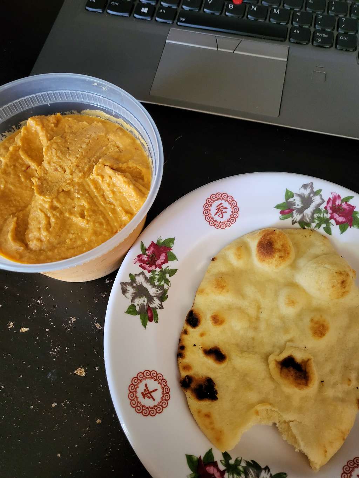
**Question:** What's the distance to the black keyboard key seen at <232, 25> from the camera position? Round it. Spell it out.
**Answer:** Forty-three centimetres

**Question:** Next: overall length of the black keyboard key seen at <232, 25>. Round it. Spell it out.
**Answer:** Nine centimetres

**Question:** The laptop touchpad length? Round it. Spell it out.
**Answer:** Ten centimetres

